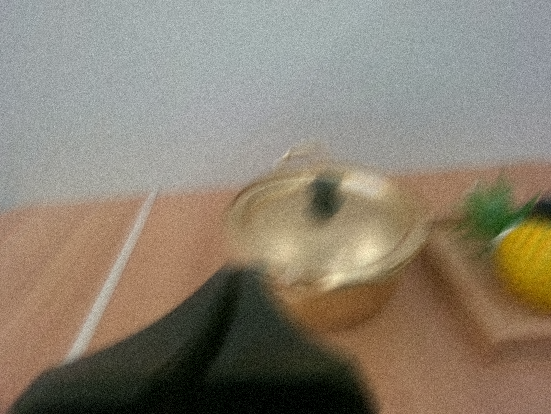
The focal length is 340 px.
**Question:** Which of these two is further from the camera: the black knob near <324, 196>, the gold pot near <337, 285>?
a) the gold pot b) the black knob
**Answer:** b

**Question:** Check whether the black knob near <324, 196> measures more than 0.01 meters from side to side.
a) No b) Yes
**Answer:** b

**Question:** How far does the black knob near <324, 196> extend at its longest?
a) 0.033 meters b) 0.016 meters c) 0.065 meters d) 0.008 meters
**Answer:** a

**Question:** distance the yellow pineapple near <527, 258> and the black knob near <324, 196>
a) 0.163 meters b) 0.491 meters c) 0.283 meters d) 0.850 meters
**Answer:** a

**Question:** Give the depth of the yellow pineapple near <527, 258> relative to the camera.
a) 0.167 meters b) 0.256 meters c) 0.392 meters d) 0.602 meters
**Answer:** b

